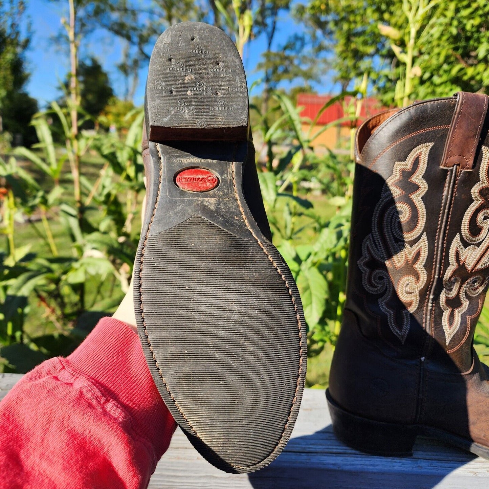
Input: Any idea how wide the rubber outsole near (212, 265) is, in millimeters? Roughly is fine.
Output: Just about 92 millimetres.
Input: What's the 3D distance the ribbed cuff near (125, 379) to the boot heel near (196, 86), in millimeters? Roughly is fine.
Output: Estimated: 201 millimetres.
Input: Can you estimate how wide the boot heel near (196, 86) actually is, in millimeters? Roughly is fine.
Output: Probably around 69 millimetres.
Input: Which has the bigger maximum extent, the rubber outsole near (212, 265) or the ribbed cuff?
Output: The rubber outsole, I'd say.
Input: What's the distance to the boot heel near (196, 86) from the camera position, in millimeters? Roughly is fine.
Output: Estimated at 446 millimetres.
